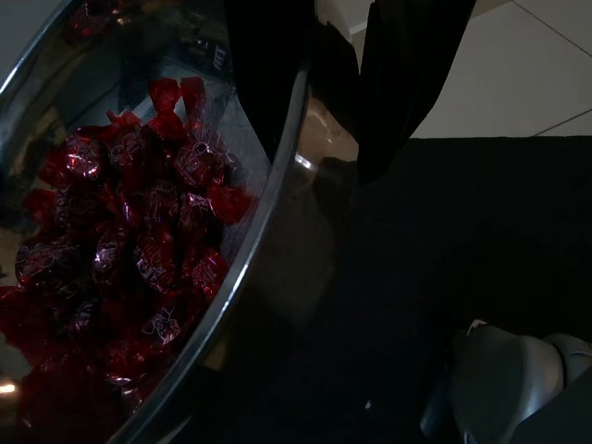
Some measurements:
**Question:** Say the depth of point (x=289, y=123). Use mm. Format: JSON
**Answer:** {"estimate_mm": 72}

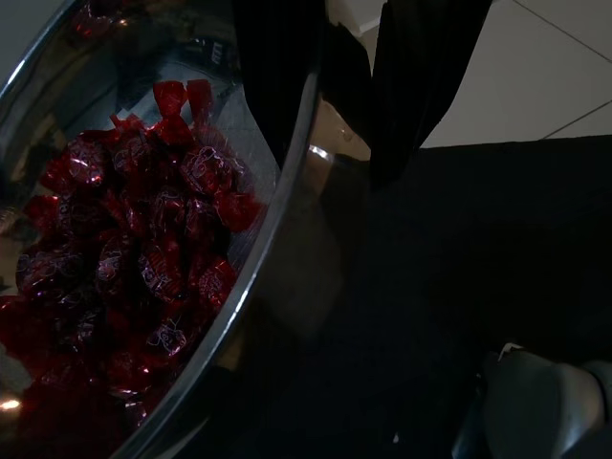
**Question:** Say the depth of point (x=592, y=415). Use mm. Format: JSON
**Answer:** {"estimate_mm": 261}

